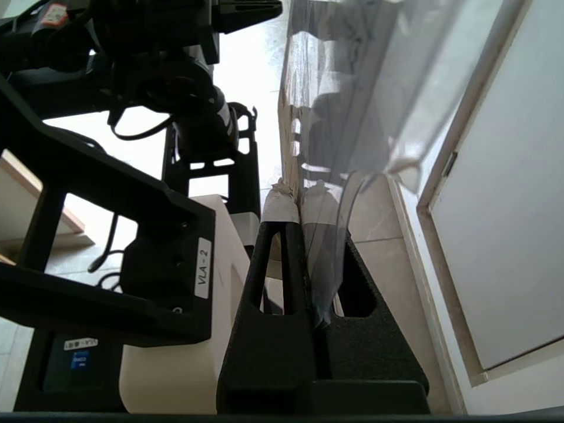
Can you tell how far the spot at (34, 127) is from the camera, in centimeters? 17.3 cm or so.
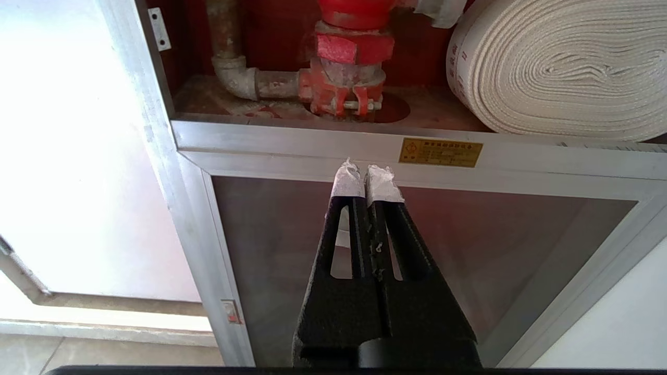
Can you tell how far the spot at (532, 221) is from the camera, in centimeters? 46.6 cm or so.
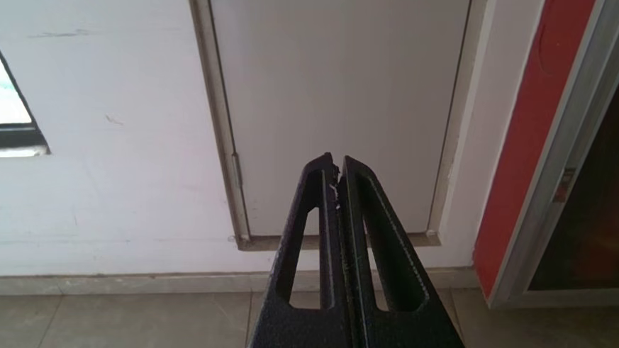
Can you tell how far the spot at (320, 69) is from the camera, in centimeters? 99.8 cm or so.
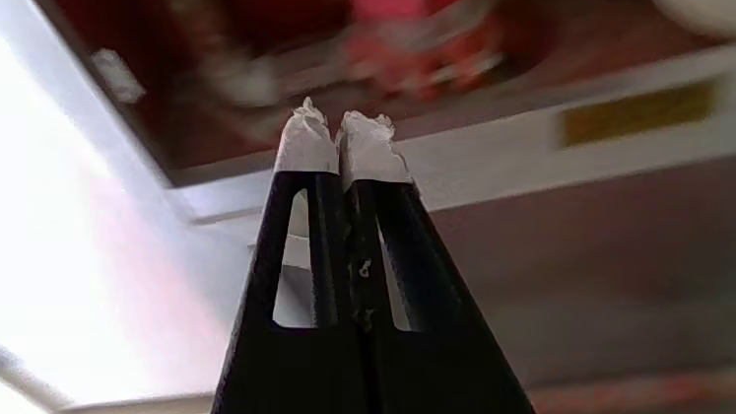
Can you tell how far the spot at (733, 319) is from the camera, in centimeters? 62.0 cm or so.
